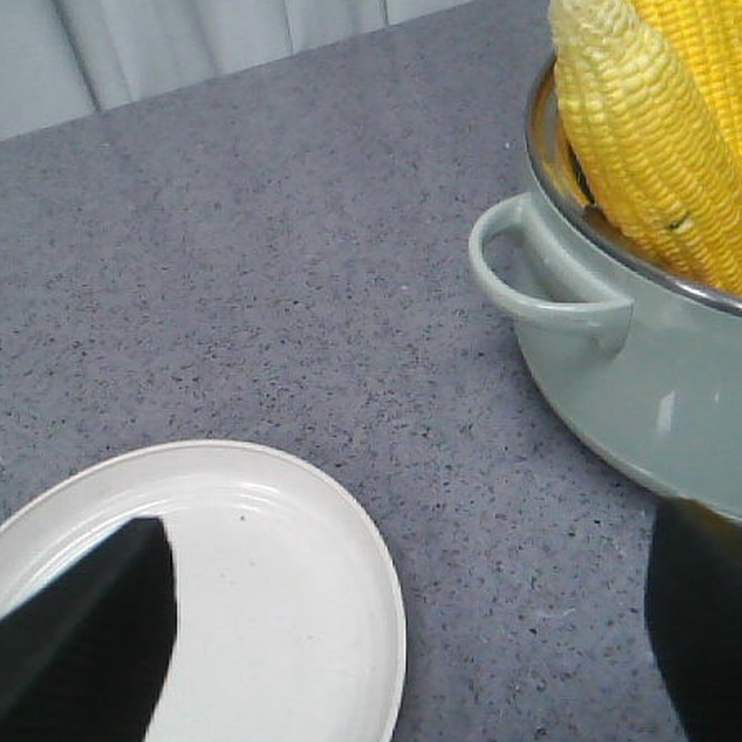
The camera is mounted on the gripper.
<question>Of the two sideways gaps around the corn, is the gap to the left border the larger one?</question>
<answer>yes</answer>
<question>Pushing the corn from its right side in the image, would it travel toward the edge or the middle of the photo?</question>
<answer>the middle</answer>
